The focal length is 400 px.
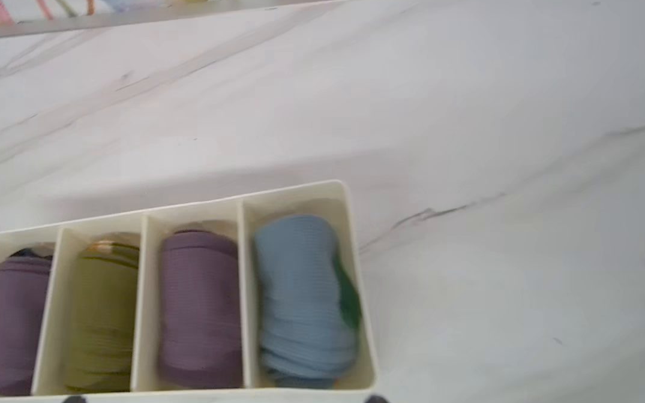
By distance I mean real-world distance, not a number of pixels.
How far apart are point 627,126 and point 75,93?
50.3cm

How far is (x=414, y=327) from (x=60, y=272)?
255 mm

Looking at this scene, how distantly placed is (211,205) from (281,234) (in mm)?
55

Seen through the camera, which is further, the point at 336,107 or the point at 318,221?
the point at 336,107

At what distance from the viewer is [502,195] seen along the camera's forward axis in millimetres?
335

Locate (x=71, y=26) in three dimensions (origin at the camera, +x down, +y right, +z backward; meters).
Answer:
(-0.221, -0.333, -0.471)

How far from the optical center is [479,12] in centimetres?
40.4

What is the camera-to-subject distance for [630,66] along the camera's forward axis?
1.211 feet

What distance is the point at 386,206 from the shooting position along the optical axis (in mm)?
337

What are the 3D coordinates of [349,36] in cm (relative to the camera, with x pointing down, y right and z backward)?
(-15.1, 2.2, -40.7)

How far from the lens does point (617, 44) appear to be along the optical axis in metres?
0.38

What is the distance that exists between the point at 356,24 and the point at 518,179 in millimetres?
197

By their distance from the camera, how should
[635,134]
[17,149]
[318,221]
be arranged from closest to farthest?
[318,221] < [635,134] < [17,149]

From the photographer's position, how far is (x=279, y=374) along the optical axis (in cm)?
24.2

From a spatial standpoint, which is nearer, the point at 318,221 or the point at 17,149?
the point at 318,221

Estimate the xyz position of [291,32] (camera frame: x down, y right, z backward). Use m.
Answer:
(-0.164, -0.034, -0.417)

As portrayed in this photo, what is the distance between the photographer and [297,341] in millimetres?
237

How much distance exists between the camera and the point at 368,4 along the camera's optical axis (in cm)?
42.1

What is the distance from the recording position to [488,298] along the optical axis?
12.11 inches

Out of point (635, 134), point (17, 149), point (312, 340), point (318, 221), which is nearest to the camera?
point (312, 340)

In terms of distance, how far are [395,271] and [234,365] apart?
13.5 cm

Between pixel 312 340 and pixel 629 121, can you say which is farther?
pixel 629 121

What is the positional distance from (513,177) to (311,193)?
159 millimetres
